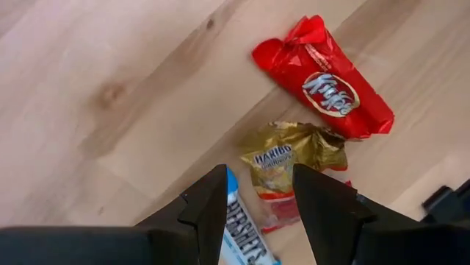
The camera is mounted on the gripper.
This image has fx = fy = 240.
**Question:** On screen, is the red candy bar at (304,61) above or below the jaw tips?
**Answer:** Above.

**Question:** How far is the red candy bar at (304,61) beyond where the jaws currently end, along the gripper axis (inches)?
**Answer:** 1.2 inches.

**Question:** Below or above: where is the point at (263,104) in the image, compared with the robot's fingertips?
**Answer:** Above.

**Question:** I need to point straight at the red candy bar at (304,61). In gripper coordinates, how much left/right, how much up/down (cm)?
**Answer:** Right: 2.4 centimetres / up: 4.9 centimetres.

